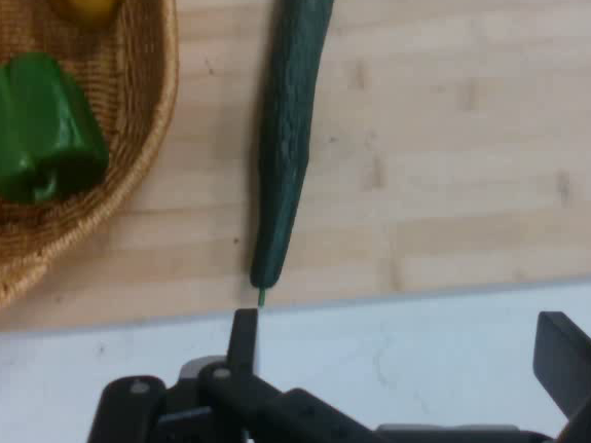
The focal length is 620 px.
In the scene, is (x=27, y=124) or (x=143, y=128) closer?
(x=27, y=124)

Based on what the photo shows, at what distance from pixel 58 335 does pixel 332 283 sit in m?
0.180

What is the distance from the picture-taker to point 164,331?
0.403 m

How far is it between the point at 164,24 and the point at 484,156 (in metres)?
0.226

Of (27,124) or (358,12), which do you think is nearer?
(27,124)

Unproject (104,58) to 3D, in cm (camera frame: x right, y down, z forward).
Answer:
(-13.3, -11.4, 43.3)

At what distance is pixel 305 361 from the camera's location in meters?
0.401

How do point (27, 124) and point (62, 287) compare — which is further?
point (62, 287)

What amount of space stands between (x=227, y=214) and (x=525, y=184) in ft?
0.664

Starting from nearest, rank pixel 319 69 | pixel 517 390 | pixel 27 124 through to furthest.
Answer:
pixel 27 124 → pixel 517 390 → pixel 319 69

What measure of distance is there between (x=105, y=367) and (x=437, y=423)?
0.213 meters

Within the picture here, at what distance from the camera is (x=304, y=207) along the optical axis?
1.379 ft

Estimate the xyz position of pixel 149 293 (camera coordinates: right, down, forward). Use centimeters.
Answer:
(-9.6, 4.7, 40.7)

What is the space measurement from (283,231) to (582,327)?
20.3 cm

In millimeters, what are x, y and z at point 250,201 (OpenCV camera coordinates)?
(-31, -13, 420)

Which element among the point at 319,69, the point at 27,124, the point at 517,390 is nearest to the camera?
the point at 27,124

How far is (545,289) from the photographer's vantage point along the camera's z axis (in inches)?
16.17

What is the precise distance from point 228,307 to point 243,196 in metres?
0.075

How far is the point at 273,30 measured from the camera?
0.443 meters

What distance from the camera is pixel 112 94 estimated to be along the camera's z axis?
427 millimetres

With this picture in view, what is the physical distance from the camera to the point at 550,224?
0.419 metres

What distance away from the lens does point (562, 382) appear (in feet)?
0.508

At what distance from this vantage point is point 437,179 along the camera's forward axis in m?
0.424
